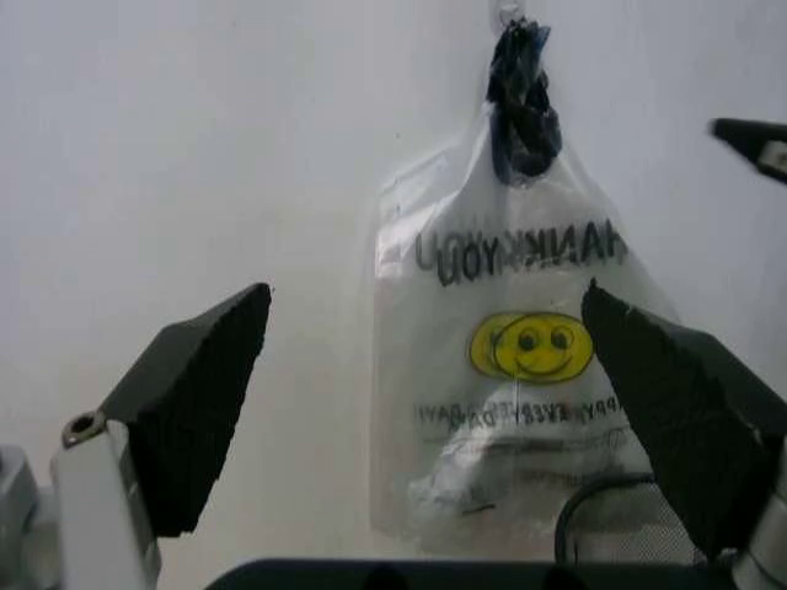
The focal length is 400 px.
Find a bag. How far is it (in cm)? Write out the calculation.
Position in the image: (498, 414)
Edge pixels: (375, 286), (658, 291)
Size in pixels = √((658 - 375)² + (291 - 286)²) = 283 px
Physical size ≈ 30.9 cm
Depth = focal length × physical size / size in pixels = 400 × 30.9 / 283 = 43.7 cm
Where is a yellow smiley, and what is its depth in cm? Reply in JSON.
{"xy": [523, 347], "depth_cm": 44.5}
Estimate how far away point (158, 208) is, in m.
0.401
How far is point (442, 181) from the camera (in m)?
0.421
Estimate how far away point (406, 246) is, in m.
0.409
